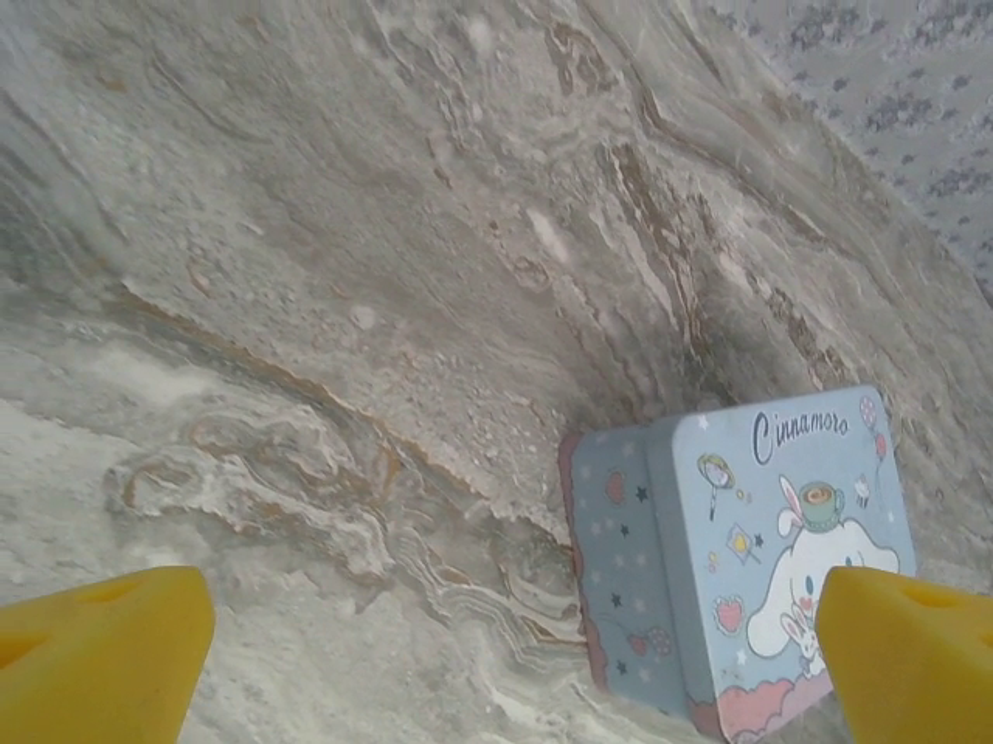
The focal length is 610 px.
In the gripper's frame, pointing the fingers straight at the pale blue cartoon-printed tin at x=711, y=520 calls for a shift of 7.9 centimeters to the right and 8.3 centimeters down.
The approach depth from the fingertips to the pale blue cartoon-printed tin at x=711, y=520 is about 12.3 centimeters.
